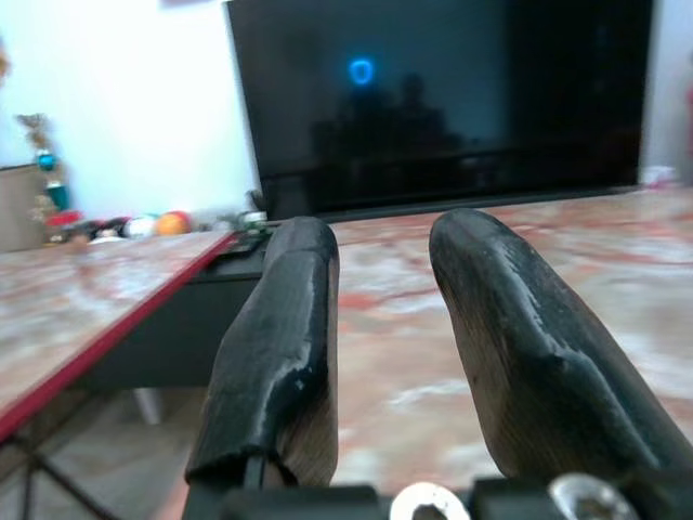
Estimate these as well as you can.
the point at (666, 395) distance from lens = 0.31 m
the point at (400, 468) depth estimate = 0.28 m
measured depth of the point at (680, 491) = 0.05 m
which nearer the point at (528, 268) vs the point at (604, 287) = the point at (528, 268)
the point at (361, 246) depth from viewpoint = 0.78 m
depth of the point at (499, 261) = 0.07 m
